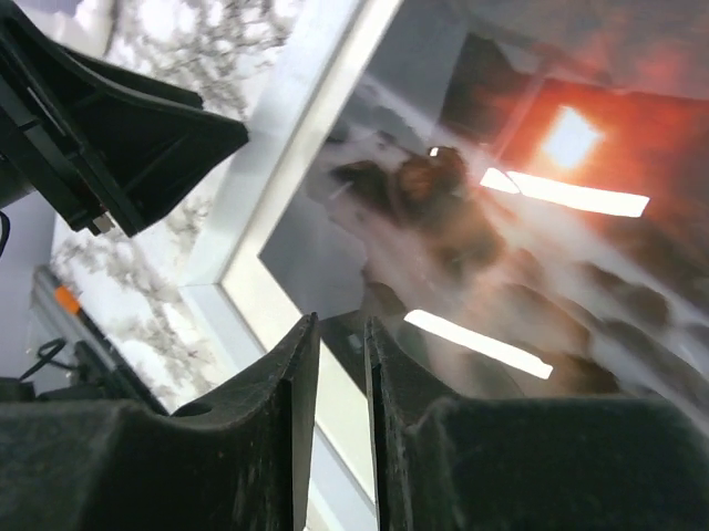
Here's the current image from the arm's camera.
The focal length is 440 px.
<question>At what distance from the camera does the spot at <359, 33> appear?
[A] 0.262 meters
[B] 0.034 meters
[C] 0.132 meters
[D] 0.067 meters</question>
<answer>[A]</answer>
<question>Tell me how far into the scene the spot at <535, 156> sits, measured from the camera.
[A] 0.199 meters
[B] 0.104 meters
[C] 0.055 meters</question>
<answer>[A]</answer>
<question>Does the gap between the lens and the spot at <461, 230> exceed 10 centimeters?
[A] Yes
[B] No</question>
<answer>[A]</answer>
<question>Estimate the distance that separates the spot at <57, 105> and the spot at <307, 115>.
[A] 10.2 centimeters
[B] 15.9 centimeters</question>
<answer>[B]</answer>
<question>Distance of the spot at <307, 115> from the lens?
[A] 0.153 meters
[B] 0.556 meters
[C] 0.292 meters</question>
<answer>[C]</answer>
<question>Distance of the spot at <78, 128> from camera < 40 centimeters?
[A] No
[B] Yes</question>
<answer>[B]</answer>
